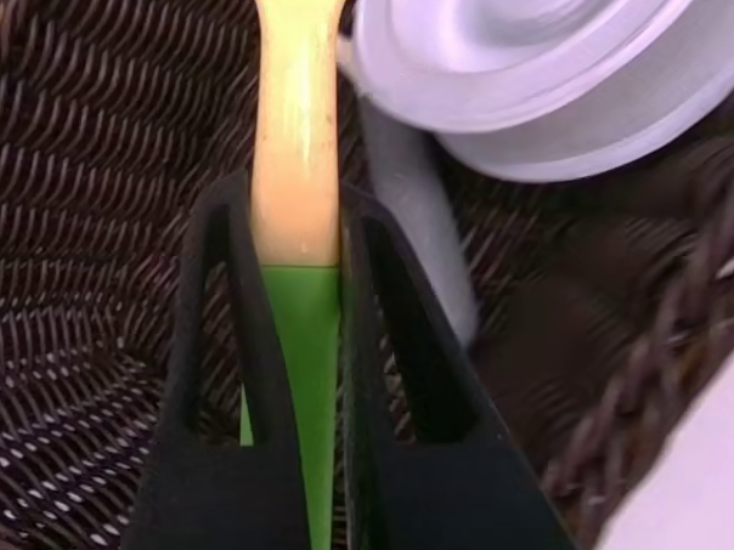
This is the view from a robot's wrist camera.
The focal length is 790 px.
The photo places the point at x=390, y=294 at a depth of 11.6 centimeters.
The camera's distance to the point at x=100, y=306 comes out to 29.0 centimeters.
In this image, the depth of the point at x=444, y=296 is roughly 23.5 centimeters.
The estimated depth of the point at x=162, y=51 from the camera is 24.8 centimeters.
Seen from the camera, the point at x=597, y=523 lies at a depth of 16.7 centimeters.
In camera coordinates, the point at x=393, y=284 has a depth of 11.6 centimeters.
